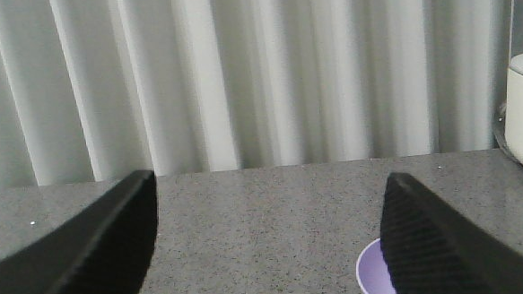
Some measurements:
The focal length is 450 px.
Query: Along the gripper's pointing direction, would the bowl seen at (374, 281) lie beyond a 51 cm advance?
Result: No
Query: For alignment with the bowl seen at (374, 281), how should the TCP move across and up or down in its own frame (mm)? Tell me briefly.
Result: You'd move 111 mm to the right and 290 mm down.
